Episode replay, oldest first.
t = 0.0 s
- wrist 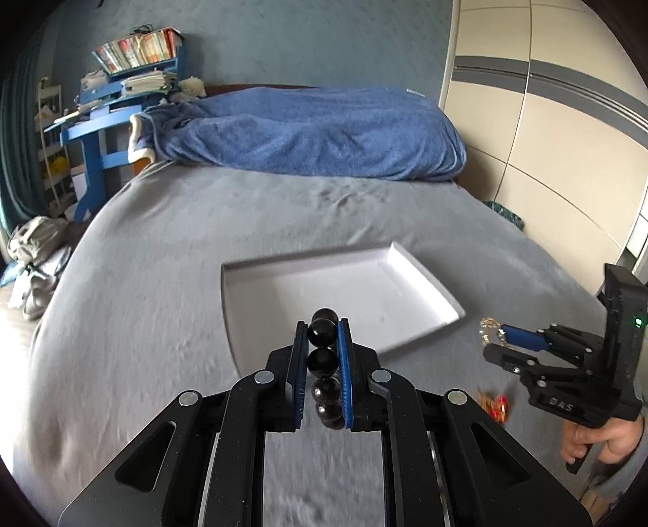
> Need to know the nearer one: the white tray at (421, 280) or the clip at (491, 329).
clip
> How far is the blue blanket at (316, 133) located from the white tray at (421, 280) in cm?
71.1
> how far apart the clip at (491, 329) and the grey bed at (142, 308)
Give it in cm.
41.8
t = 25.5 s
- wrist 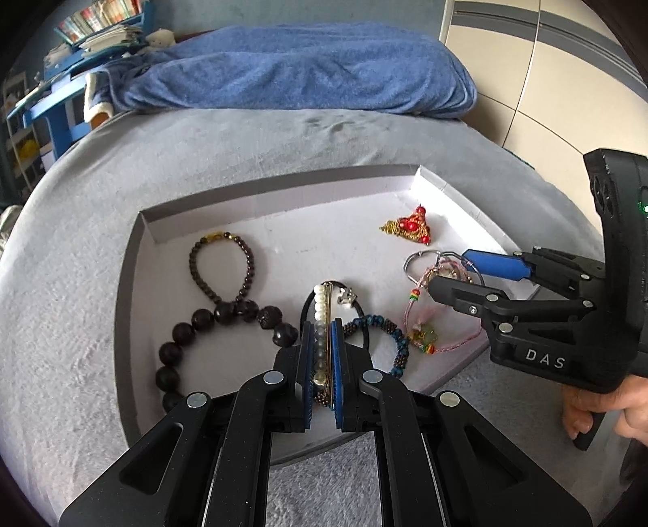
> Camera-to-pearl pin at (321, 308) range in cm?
13.3
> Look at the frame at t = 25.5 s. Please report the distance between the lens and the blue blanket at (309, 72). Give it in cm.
58.4
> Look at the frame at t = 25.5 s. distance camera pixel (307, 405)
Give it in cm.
7.1
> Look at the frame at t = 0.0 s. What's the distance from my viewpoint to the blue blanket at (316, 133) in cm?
83.3
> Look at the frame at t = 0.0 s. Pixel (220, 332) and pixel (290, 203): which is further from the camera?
pixel (290, 203)
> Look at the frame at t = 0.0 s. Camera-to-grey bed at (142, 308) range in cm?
27.5
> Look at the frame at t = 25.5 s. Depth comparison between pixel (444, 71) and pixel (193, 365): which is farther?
pixel (444, 71)
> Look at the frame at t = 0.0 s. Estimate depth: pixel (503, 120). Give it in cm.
106.2
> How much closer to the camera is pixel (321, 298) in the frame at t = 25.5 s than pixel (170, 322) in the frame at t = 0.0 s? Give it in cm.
13.6
